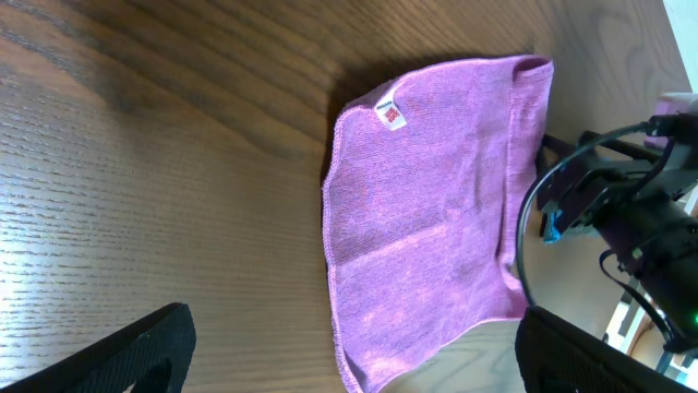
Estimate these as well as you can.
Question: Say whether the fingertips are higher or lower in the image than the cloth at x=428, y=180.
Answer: Lower.

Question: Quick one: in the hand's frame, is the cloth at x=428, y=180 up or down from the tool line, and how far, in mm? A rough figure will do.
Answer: 47 down

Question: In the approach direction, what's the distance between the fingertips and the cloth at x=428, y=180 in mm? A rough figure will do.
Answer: 204

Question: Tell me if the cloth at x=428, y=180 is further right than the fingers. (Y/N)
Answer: Y.

